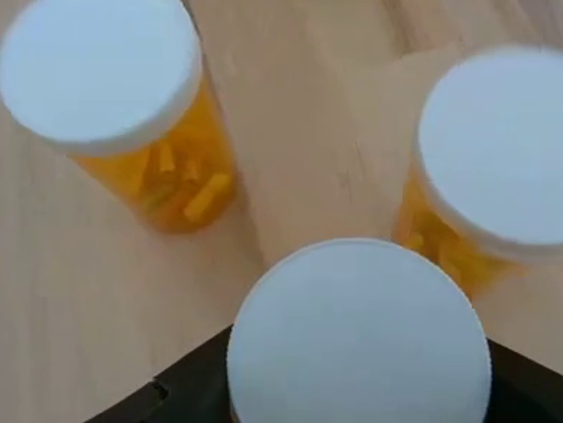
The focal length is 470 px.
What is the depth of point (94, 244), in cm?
16.1
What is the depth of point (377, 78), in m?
0.176
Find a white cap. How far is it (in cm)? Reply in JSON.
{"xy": [359, 362], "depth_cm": 7.8}
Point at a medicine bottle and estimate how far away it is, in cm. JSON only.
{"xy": [530, 170], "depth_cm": 9.2}
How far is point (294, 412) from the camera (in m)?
0.076
